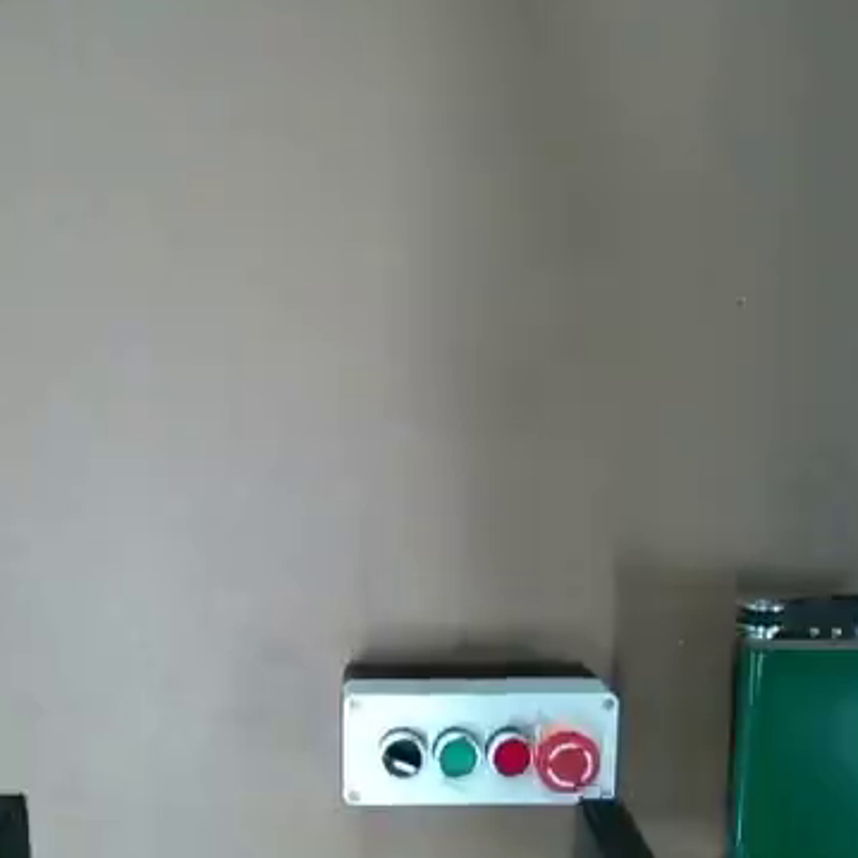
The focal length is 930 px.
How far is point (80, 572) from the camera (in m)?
0.62
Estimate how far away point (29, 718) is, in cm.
63.6
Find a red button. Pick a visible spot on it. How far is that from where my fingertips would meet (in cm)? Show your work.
Where the fingertips would meet: at (308, 813), depth ≈ 15.6 cm
Red button: at (570, 761), depth ≈ 55.7 cm
Ahead = object depth - fingertip depth = 55.7 - 15.6 = 40.1 cm
Right of the fingertips ≈ 13.6 cm
Down from the fingertips ≈ 9.9 cm
Straight-line distance = √(ahead² + right² + down²) = √(40.1² + 13.6² + 9.9²) = 43.5 cm
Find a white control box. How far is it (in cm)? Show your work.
Position in the image: (510, 739)
Opposite edges: (342, 739), (617, 739)
Size in pixels = 617 - 342 = 275 px
Actual size ≈ 17.0 cm
Distance = focal length × actual size / size in pixels = 930 × 17.0 / 275 = 57.5 cm
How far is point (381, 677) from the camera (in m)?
0.64
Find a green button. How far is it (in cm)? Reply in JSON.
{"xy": [457, 749], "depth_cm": 56.4}
